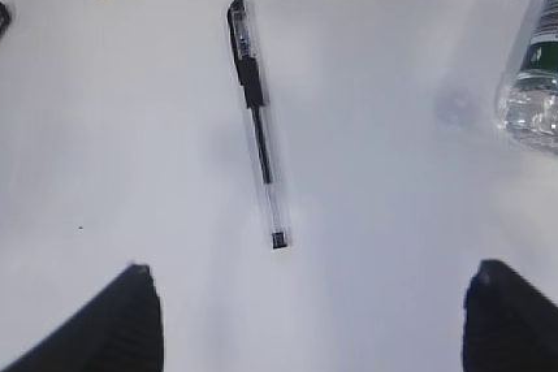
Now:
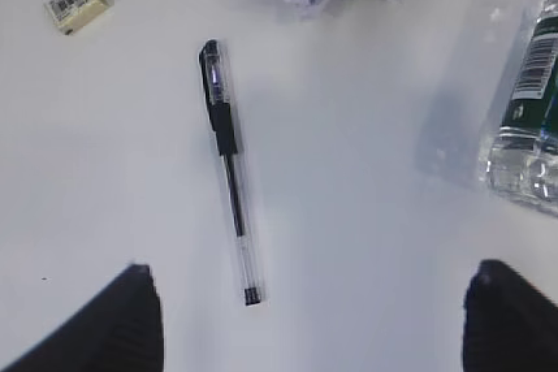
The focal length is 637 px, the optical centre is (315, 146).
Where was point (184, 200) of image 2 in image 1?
[213, 152]
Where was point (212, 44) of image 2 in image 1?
[239, 2]
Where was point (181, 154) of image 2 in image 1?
[210, 107]
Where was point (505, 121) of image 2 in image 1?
[524, 65]
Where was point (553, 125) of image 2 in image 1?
out of view
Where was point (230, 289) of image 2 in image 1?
[258, 234]
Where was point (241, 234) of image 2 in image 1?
[268, 182]
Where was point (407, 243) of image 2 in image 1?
[428, 189]
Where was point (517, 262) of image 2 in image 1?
[534, 204]
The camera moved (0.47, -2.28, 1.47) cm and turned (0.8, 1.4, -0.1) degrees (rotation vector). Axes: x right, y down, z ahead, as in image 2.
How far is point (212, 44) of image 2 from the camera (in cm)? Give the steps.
In image 1: (239, 2)
Lens distortion: small
Corrected for the turn = (239, 2) rotated by (-0.8, -1.4, 0.1) degrees = (224, 11)
Parallax in y = 11 - 44 = -33 px
Pixels from centre = 11 - 146 = -135 px
Depth = (focal length * move down - pixels from centre * move ahead) / parallax = (637 * (-2.28) - (-135) * 1.47) / (-33) = (-1452.36 - (-198.45)) / (-33) = -1253.91 / (-33) = 38.0 cm
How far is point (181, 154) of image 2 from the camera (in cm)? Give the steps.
In image 1: (210, 107)
Lens distortion: small
Corrected for the turn = (210, 107) rotated by (-0.8, -1.4, 0.1) degrees = (194, 116)
Parallax in y = 116 - 154 = -38 px
Pixels from centre = 116 - 146 = -30 px
Depth = (focal length * move down - pixels from centre * move ahead) / parallax = (637 * (-2.28) - (-30) * 1.47) / (-38) = (-1452.36 - (-44.1)) / (-38) = -1408.26 / (-38) = 37.1 cm
